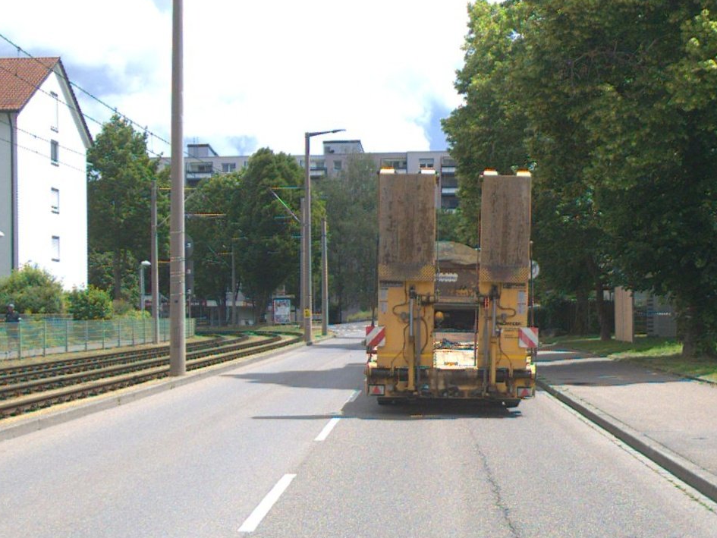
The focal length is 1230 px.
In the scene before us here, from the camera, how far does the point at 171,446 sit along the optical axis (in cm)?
1406

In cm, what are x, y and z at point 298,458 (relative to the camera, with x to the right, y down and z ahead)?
(-62, 189, 1284)

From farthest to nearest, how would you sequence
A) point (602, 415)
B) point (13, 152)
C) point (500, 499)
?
1. point (13, 152)
2. point (602, 415)
3. point (500, 499)

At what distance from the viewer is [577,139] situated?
33.6 m

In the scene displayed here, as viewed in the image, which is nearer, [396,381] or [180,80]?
[396,381]

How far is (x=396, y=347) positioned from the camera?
17.7 m

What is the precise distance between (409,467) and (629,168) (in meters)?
17.1

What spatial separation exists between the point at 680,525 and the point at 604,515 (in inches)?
26.6

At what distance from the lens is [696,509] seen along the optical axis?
31.2ft

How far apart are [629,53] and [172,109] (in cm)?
1089

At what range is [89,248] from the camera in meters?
80.8

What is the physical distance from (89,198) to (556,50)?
182ft

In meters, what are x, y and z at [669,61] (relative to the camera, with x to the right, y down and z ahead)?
(7.40, -4.72, 28.81)

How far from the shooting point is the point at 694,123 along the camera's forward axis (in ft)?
96.6

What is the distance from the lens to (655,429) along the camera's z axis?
1478cm

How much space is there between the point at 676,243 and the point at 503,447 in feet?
54.7

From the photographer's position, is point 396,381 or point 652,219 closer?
point 396,381

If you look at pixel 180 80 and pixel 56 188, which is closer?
pixel 180 80

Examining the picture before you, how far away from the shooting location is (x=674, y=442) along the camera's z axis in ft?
43.4

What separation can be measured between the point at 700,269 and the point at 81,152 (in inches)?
2241

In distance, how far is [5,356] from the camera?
37.5 m

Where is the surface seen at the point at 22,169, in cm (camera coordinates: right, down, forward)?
(-1830, -514, 6893)

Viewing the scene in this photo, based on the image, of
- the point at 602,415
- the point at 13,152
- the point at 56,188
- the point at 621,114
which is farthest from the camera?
the point at 56,188
